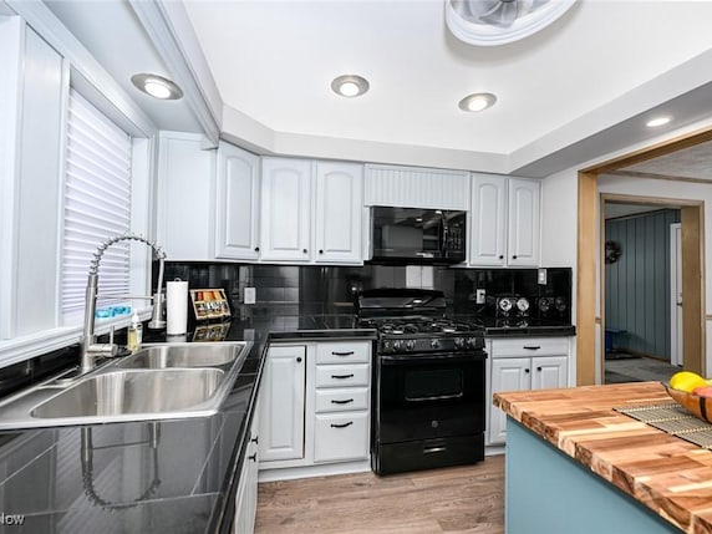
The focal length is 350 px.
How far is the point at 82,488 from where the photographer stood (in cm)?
59

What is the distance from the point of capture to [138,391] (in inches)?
52.0

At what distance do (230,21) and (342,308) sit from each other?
205 cm

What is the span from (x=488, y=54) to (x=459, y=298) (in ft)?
6.59

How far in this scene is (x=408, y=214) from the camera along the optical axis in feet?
9.10

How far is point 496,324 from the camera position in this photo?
2676 millimetres

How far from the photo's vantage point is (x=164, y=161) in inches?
87.5

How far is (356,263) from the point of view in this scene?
276 cm

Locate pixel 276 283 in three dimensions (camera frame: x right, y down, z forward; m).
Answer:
(-0.65, 0.13, 2.83)

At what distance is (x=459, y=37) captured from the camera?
59.5 inches

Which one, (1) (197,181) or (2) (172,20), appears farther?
(1) (197,181)

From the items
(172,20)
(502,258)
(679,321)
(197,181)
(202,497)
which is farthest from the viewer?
(679,321)

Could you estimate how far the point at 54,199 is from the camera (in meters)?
1.27

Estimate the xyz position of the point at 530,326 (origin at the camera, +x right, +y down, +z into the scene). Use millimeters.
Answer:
(1311, 446, 2610)

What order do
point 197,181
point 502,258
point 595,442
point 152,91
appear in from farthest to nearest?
point 502,258 > point 197,181 > point 152,91 > point 595,442

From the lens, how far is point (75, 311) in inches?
60.3

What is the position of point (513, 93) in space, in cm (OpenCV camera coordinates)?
(95, -105, 210)

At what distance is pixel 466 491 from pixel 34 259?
2453mm

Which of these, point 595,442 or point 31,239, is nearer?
point 595,442

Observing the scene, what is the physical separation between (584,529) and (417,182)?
238 cm

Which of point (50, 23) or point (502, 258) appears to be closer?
point (50, 23)

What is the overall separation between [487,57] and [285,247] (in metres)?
1.74

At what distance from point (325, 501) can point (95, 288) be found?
5.53 ft
